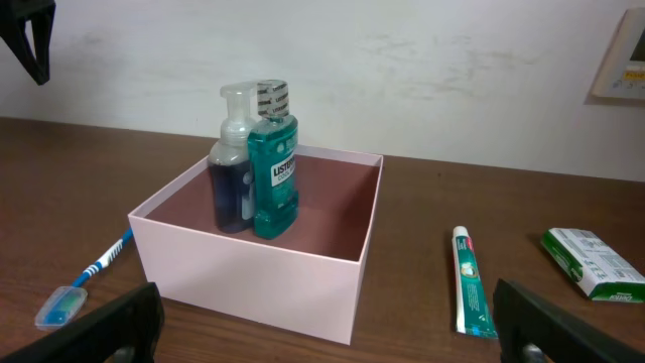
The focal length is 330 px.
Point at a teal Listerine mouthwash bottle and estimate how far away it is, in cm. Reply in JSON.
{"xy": [274, 132], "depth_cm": 33.0}
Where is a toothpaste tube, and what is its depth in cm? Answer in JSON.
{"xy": [476, 324], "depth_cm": 28.4}
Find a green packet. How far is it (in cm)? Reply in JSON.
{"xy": [599, 270], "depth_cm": 32.3}
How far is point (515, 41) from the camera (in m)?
0.501
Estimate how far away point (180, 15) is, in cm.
56.8
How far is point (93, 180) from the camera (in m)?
0.494
